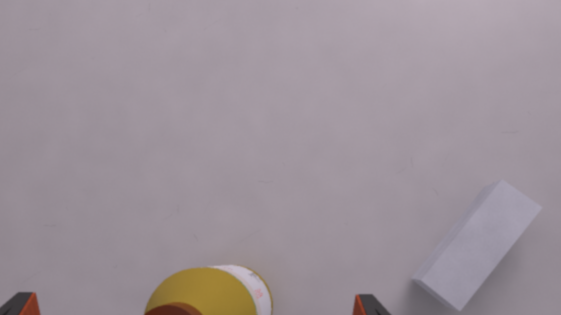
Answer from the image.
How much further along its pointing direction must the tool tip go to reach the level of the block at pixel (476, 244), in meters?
Estimated 0.122 m.
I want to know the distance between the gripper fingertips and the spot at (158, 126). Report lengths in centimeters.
Around 24.2 cm, I'd say.
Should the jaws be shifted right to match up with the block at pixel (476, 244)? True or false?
true
